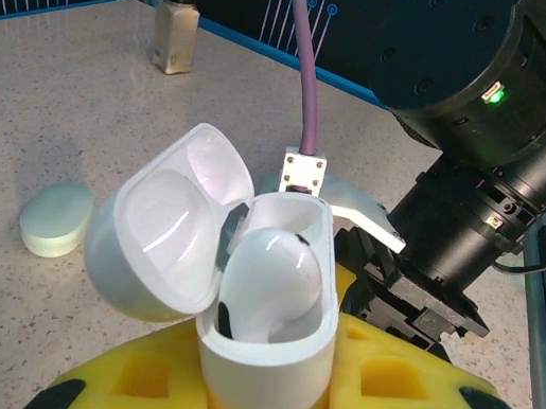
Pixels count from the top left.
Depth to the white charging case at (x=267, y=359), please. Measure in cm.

5.4cm.

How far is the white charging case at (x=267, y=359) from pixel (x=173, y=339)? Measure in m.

0.026m.

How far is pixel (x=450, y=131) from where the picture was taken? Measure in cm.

15.5cm.

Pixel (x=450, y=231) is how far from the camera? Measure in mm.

205mm.

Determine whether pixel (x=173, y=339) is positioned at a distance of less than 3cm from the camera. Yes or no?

No.

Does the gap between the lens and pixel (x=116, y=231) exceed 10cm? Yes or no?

No.

